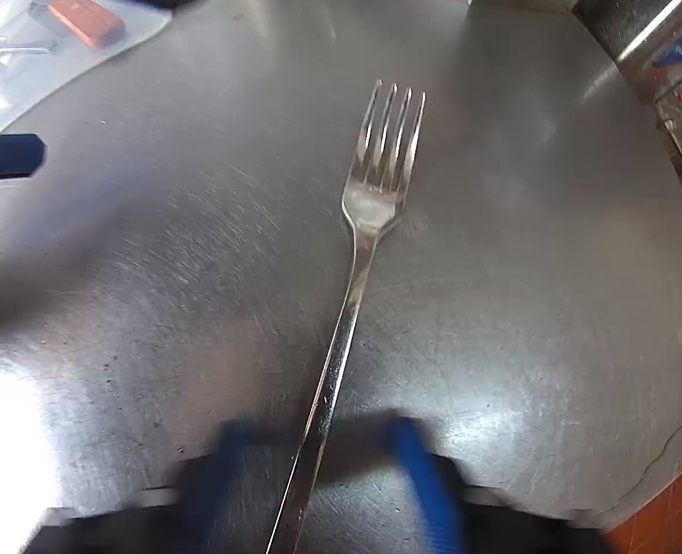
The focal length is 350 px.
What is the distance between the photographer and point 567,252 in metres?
0.13

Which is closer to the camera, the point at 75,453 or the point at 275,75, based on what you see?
the point at 75,453

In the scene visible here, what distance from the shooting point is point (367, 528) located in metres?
0.10

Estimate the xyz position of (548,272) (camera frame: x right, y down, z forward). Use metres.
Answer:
(0.086, -0.005, 0.129)

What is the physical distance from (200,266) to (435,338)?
8.6cm

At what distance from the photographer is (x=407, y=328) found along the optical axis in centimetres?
11.7

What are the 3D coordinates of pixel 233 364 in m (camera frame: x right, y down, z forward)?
(-0.035, 0.028, 0.111)

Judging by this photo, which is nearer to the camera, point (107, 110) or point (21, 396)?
point (21, 396)

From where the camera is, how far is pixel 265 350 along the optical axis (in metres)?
0.11

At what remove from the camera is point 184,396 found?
0.11m

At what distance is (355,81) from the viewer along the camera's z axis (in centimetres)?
15.7

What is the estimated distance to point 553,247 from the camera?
134 mm

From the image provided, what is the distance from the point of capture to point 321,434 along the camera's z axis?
0.11 meters

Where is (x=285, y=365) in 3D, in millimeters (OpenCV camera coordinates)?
(-18, 29, 112)

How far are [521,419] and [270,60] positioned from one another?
0.20 meters

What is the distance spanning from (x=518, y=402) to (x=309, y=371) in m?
0.08

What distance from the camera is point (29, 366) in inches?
4.02

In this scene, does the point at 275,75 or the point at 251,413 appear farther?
the point at 275,75

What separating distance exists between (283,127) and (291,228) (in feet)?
0.17

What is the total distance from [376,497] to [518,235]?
0.12 m
